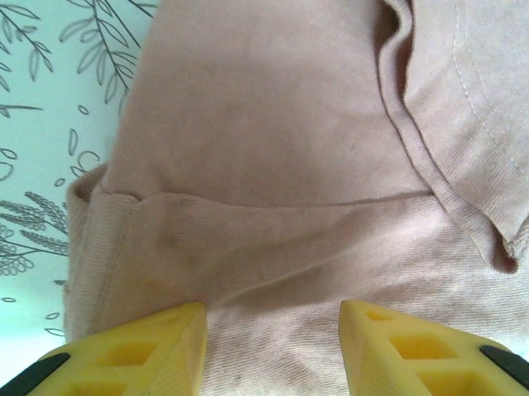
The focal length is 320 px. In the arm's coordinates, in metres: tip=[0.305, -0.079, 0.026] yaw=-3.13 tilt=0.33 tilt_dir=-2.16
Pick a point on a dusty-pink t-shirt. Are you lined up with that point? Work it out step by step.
Dusty-pink t-shirt: pixel (273, 148)
Spot straight below the gripper: (269, 305)
Error right in the picture ~ 0.003 m
Error up in the picture ~ 0.048 m
Picture right, in the arm's axes = (cos(yaw), sin(yaw)) = (cos(-3.13), sin(-3.13)) = (-1.000, -0.012)
Picture up, in the arm's axes = (-sin(yaw), cos(yaw)) = (0.012, -1.000)
Move = error right * picture right + error up * picture up = 0.003 * (-1.000, -0.012) + 0.048 * (0.012, -1.000) = (-0.002, -0.048) m
New position = tip + move = (0.305, -0.079) + (-0.002, -0.048) = (0.303, -0.127) m
Length of the move = sqrt((-0.002)**2 + (-0.048)**2) = 0.048 m
Lined up (within 0.02 m)? 0.048 >= 0.02, so no
